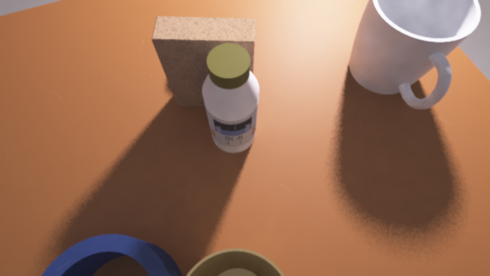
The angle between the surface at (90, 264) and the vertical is 0 deg.
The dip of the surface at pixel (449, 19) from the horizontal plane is 86 deg.
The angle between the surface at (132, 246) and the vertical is 90 deg.
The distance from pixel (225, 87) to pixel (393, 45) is 160 mm.
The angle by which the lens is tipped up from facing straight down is 24 deg.
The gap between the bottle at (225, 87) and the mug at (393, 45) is 121 mm.
